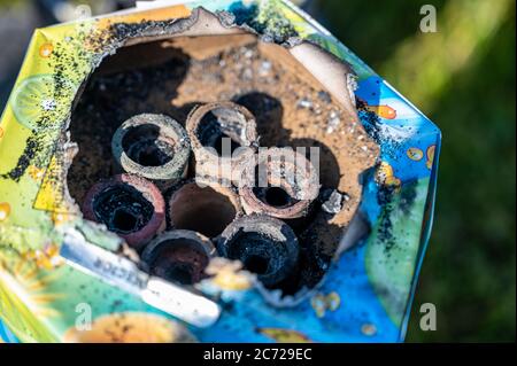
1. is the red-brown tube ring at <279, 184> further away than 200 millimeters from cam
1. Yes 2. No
1.
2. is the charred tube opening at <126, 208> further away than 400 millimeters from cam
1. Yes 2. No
2.
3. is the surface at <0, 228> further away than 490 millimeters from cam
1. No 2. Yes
1.
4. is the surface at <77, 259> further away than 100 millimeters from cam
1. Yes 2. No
1.
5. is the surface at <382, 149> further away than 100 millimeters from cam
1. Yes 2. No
1.
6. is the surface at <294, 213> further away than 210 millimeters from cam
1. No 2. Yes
2.
